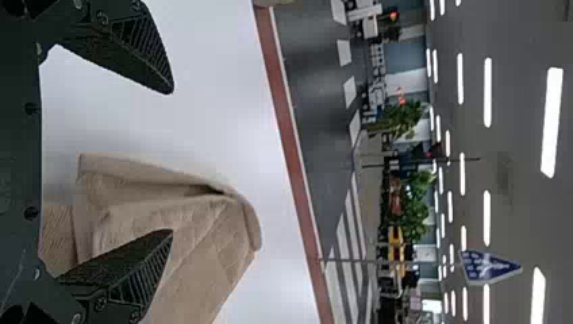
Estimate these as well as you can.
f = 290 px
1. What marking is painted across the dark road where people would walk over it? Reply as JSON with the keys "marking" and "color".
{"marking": "crosswalk stripes", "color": "white"}
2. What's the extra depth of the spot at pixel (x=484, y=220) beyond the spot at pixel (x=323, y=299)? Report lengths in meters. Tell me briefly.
My estimate is 2.7 meters.
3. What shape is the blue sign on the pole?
triangle
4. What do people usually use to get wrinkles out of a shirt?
an iron
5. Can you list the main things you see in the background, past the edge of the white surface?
road, crosswalk, plants, traffic light, sign, ceiling lights
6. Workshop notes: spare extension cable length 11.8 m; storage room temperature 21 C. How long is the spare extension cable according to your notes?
11.8 m
